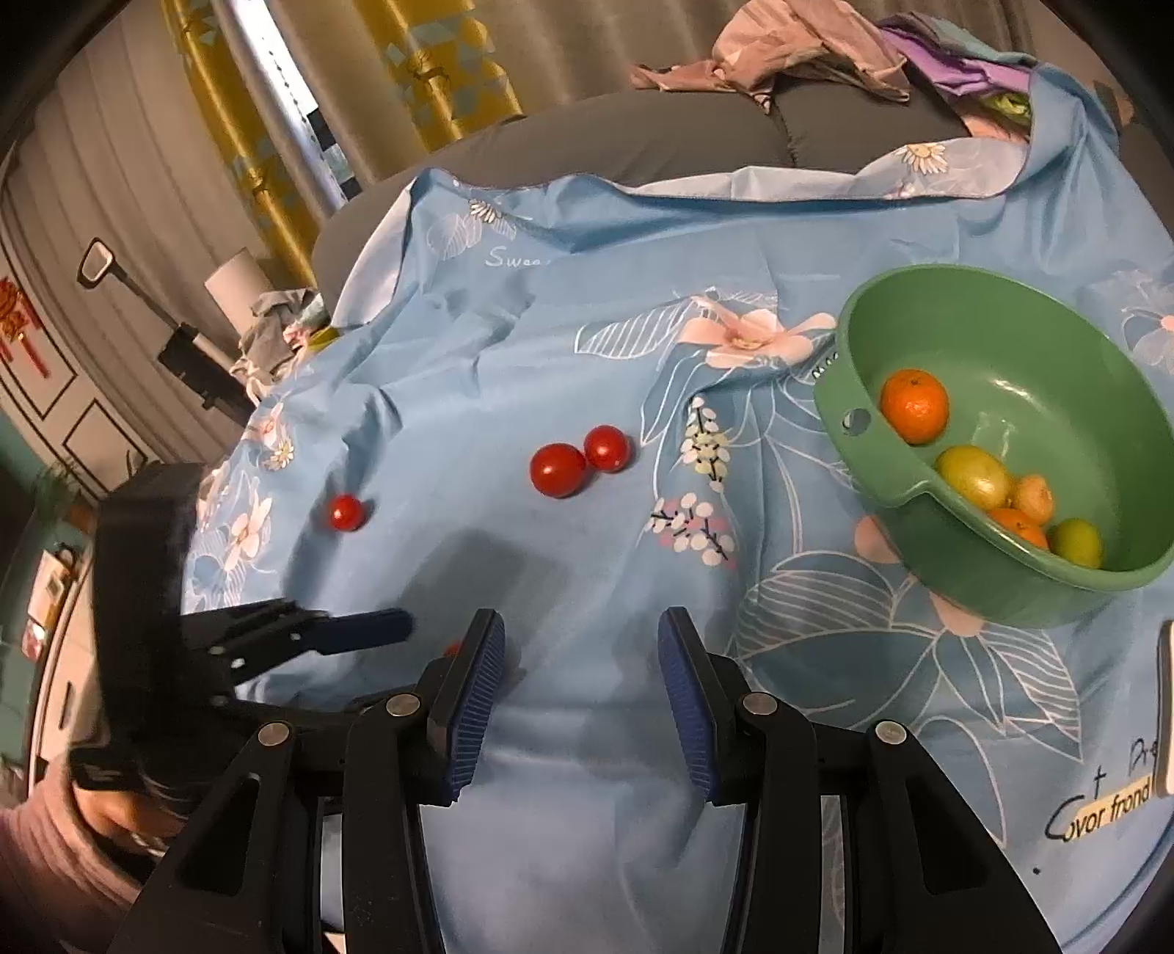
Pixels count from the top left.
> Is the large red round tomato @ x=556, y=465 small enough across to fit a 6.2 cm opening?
Yes
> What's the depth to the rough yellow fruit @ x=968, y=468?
15.1 cm
